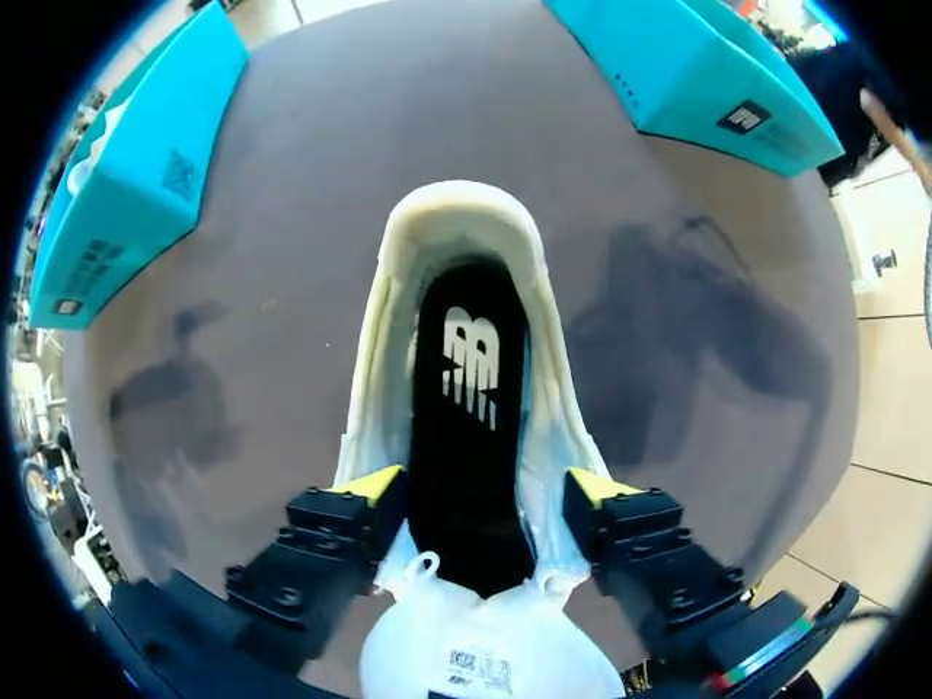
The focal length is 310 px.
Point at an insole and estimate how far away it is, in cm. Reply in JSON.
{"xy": [471, 319], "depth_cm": 14.4}
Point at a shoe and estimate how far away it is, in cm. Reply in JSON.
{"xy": [463, 396], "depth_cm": 14.6}
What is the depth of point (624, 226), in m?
0.199
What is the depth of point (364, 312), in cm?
18.2
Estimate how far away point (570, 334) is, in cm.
19.6
